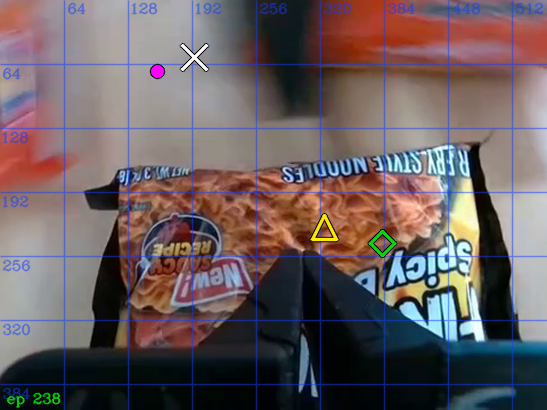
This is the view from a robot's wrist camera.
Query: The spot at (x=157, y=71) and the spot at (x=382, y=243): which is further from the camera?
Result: The spot at (x=157, y=71).
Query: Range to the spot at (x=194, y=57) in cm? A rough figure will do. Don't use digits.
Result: Sixteen centimetres.
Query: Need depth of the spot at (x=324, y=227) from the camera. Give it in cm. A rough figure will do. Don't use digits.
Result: Eleven centimetres.
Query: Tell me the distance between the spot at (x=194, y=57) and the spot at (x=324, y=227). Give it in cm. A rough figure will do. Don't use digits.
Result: Ten centimetres.
